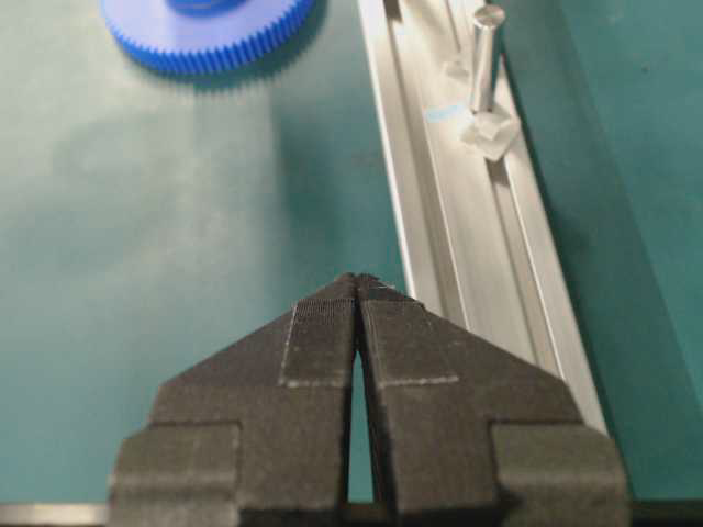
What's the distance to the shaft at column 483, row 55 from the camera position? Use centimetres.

About 27.5 centimetres.

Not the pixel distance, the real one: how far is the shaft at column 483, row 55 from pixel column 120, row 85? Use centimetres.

roughly 19.6 centimetres

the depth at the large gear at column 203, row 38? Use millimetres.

I'd estimate 360 millimetres.

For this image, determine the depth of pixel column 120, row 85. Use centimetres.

37.1 centimetres, roughly.

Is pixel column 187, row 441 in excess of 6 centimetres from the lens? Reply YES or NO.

YES

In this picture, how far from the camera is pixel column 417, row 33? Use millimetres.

Roughly 343 millimetres from the viewpoint.

